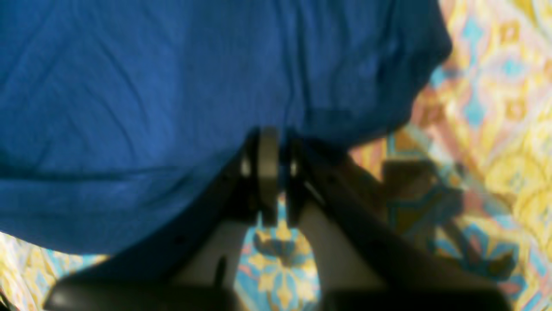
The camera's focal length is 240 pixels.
1. Compare the depth of pixel (425, 17) and pixel (147, 31). Which is farther? Reply in plain English.
It would be pixel (147, 31).
2. Does pixel (180, 176) fall at a range of less than 8.9 centimetres from the camera?
No.
3. Is pixel (496, 92) set back farther from the camera than pixel (160, 171)?
No.
4. How far back is pixel (115, 79) relative to pixel (431, 239), as seen by the camera? (in cm) Reply in plain English.
I'd say 7.8 centimetres.
5. Calculate the distance from pixel (180, 176) to pixel (425, 17). (in cm) Reply in plain English.
Looks like 21.7 centimetres.
